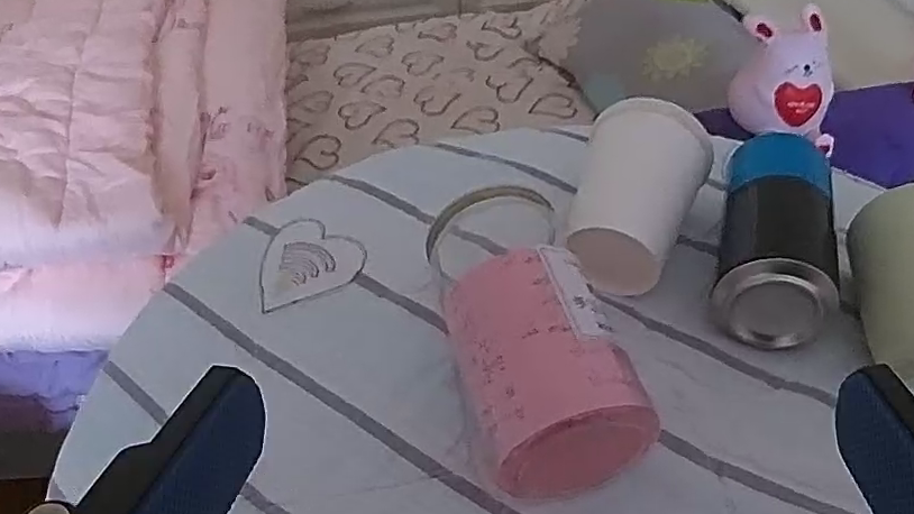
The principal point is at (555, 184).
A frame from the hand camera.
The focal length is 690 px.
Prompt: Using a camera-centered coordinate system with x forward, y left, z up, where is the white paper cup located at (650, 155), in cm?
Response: 36.3, -5.6, 0.9

